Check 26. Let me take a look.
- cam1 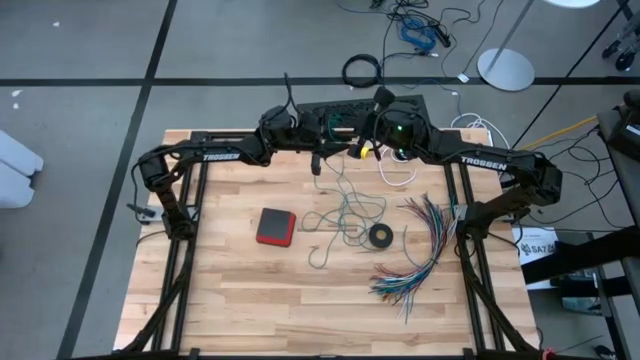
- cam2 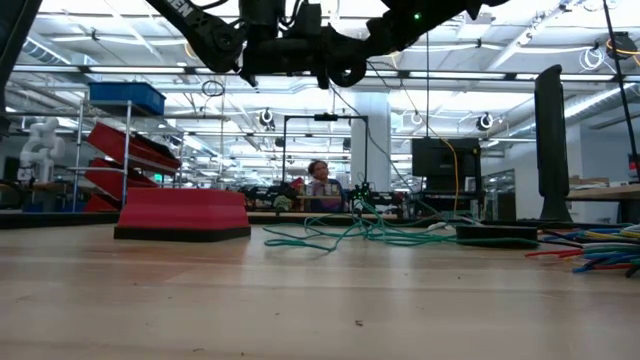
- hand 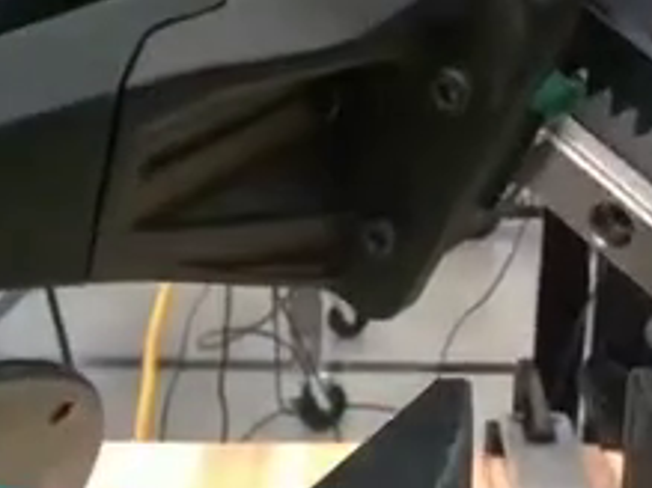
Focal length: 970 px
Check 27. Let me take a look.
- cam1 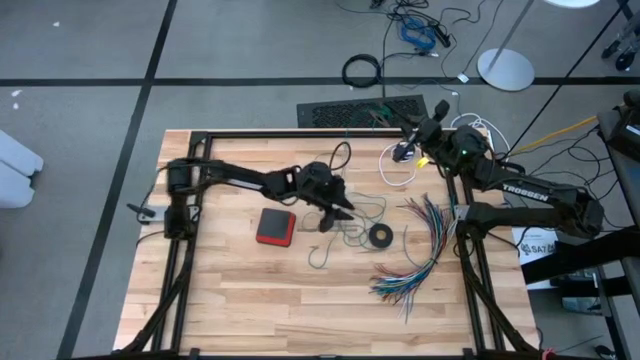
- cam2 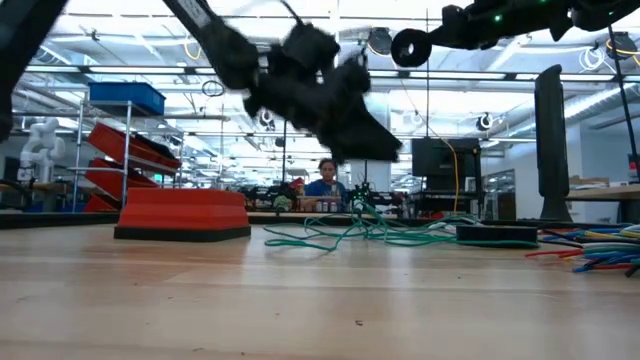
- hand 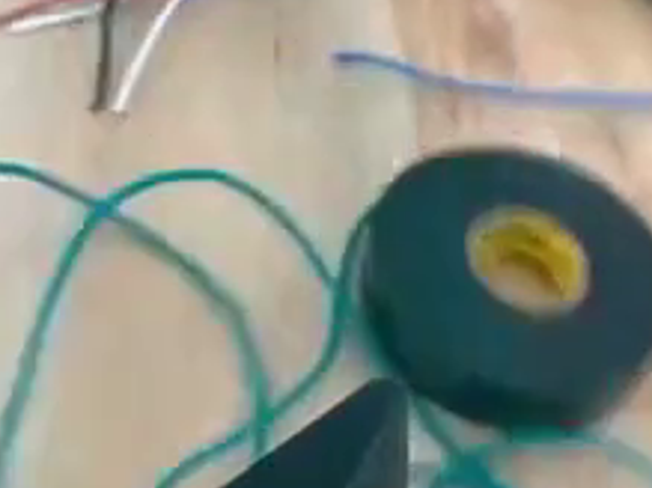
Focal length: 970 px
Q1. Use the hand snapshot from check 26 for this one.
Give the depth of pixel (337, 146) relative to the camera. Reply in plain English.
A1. Roughly 4.8 inches.

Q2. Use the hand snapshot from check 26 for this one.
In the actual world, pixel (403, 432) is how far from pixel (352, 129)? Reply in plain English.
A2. Close to 1.7 inches.

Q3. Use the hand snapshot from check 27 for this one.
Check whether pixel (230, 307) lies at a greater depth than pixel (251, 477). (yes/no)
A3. Yes

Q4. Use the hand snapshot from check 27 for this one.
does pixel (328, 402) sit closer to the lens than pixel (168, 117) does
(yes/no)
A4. Yes

